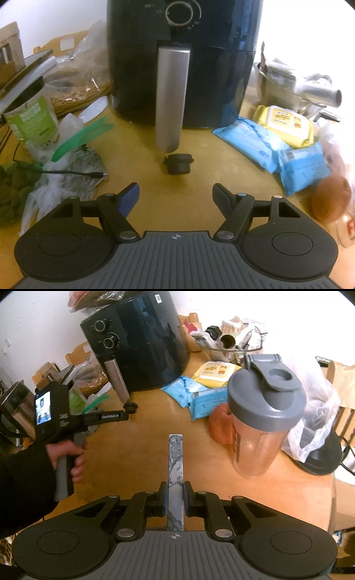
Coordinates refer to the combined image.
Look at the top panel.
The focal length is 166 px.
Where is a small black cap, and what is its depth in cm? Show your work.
Pixel: (179, 164)
Opposite edges: (163, 164), (190, 164)
Size in pixels = 190 - 163 = 27 px
Physical size ~ 3.4 cm
Depth = focal length * physical size / size in pixels = 166 * 3.4 / 27 = 20.9 cm
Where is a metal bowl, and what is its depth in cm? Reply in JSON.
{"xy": [273, 88], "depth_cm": 29.1}
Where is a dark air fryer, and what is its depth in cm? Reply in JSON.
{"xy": [177, 55], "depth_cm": 14.4}
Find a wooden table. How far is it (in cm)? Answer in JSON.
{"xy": [155, 213], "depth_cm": 18.4}
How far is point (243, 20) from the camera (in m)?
0.157
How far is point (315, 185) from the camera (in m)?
0.216
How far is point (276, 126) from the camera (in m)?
0.275
